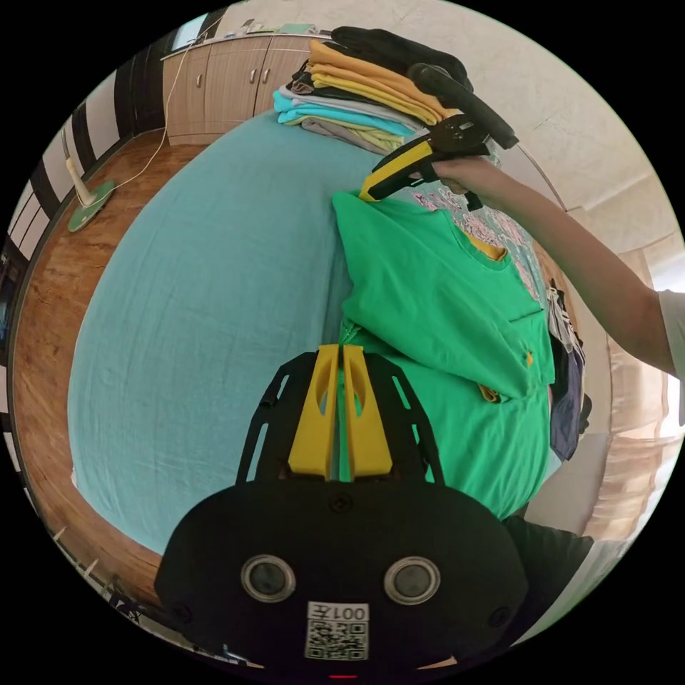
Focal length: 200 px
**Question:** which of the spot at pixel (345, 257) and the spot at pixel (511, 416) does the camera see from farther away
Tell me briefly.
**Answer:** The more distant is the spot at pixel (511, 416).

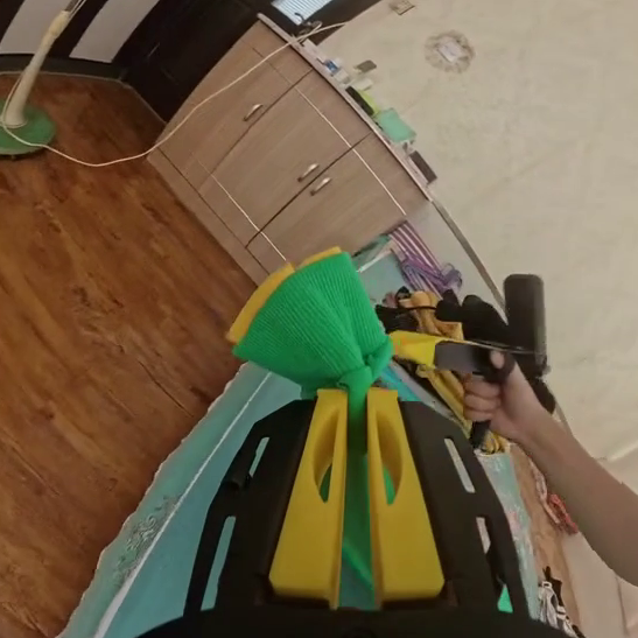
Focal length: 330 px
**Question:** which of the spot at pixel (208, 329) and the spot at pixel (637, 416) does the camera see from farther away
Tell me briefly.
**Answer:** The more distant is the spot at pixel (637, 416).

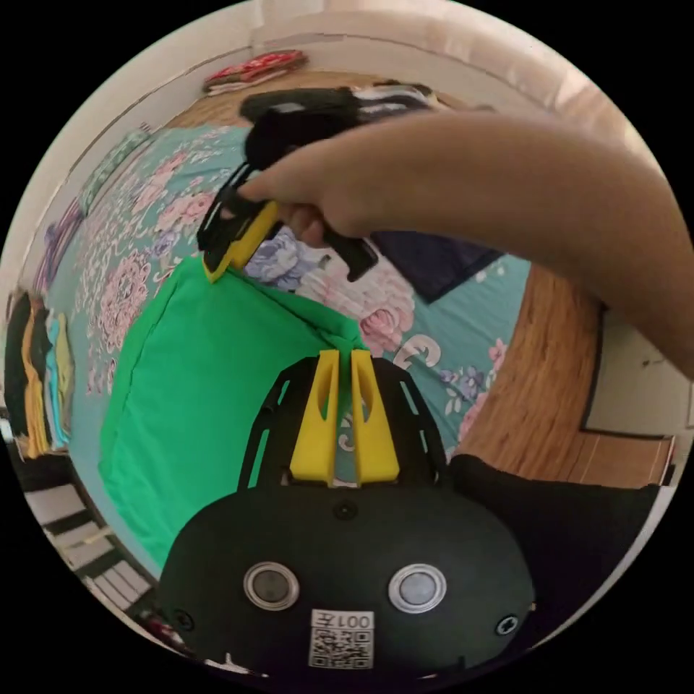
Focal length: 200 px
**Question:** which of the spot at pixel (386, 467) and the spot at pixel (254, 515) does the camera see from farther away
Tell me briefly.
**Answer:** The more distant is the spot at pixel (386, 467).

